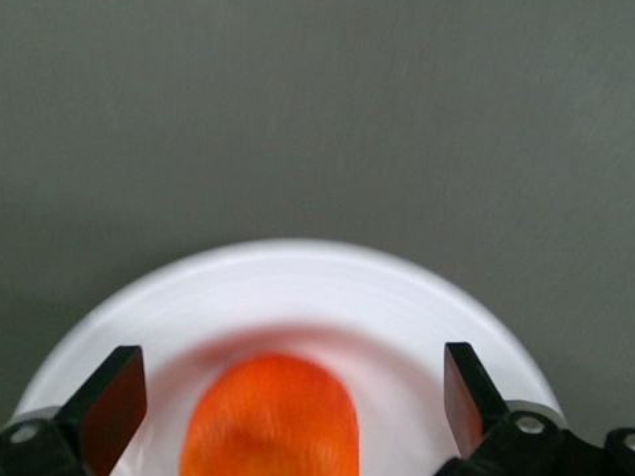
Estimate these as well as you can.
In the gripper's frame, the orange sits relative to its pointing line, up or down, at 16 mm down.
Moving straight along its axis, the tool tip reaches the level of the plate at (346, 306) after 27 mm.
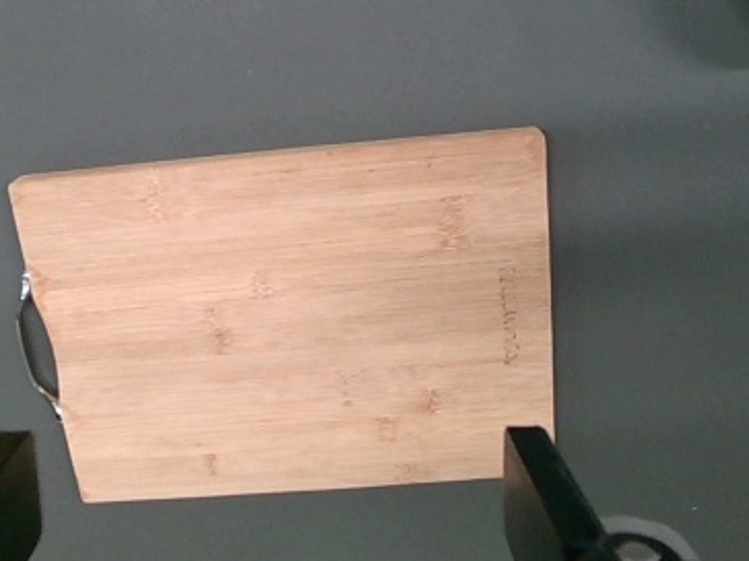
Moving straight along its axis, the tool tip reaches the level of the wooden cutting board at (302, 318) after 347 mm.
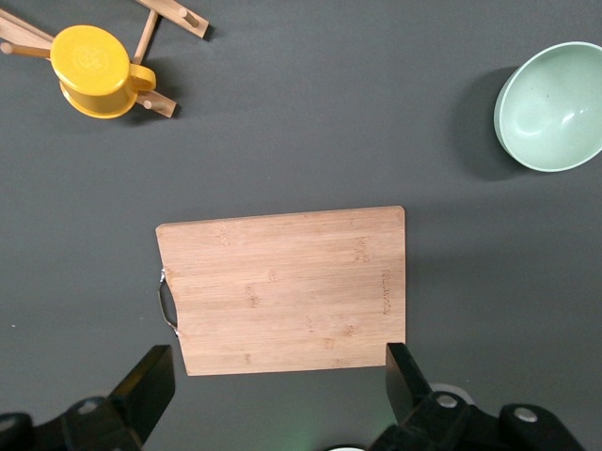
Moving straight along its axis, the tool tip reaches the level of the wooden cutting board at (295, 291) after 341 mm.
